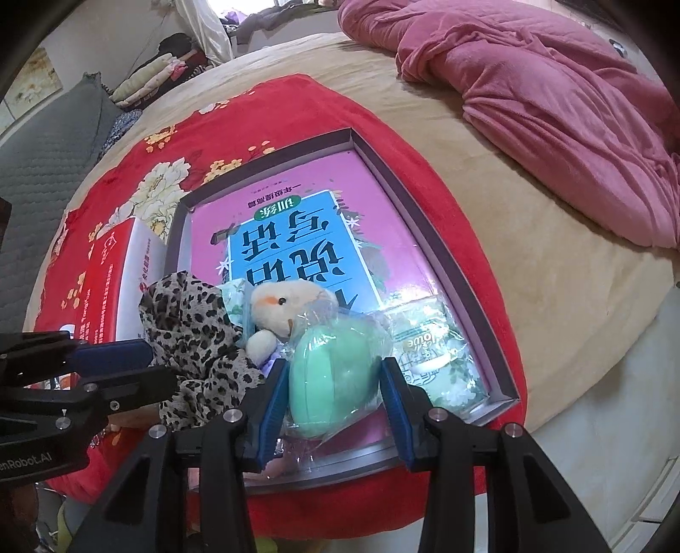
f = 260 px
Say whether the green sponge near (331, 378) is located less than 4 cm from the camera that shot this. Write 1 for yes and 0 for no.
0
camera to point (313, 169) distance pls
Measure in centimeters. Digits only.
26.7
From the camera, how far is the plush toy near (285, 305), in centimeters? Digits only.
15.5
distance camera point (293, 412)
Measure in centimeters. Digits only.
10.3
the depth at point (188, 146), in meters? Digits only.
0.393
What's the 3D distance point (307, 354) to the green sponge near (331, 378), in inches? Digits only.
0.6
